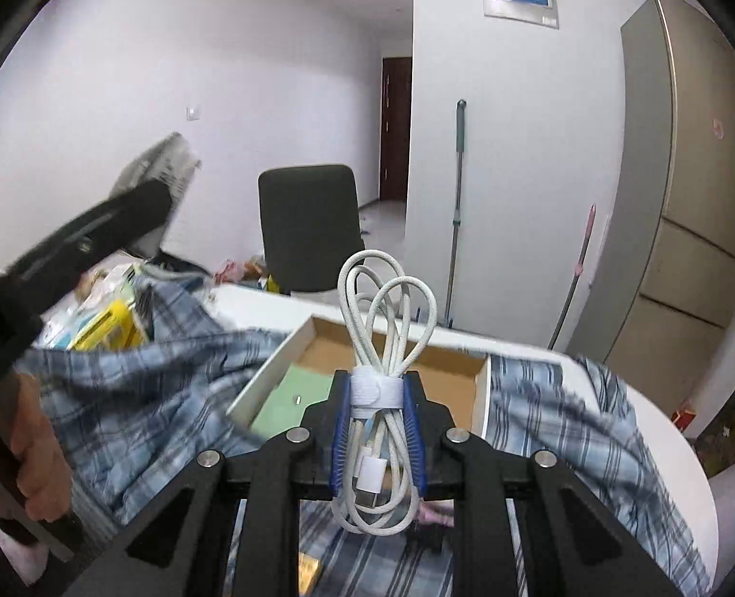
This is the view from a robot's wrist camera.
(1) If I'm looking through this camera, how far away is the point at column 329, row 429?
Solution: 0.081 m
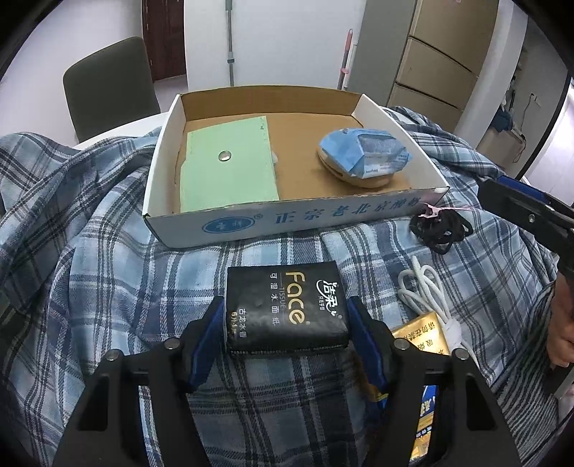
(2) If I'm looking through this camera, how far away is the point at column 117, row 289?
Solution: 0.113 m
